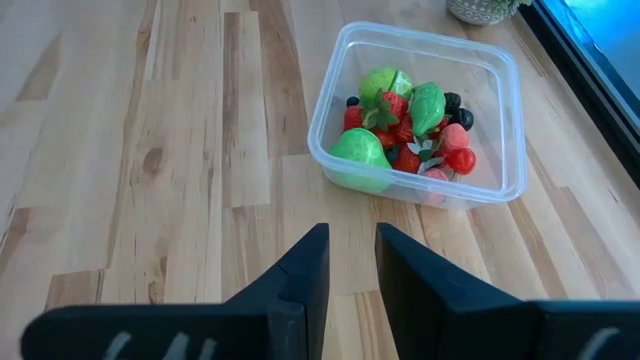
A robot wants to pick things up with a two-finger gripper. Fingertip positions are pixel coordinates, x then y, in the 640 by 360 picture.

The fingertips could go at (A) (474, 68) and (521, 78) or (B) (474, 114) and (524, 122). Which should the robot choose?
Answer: B

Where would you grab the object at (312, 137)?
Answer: [[307, 78], [357, 94]]

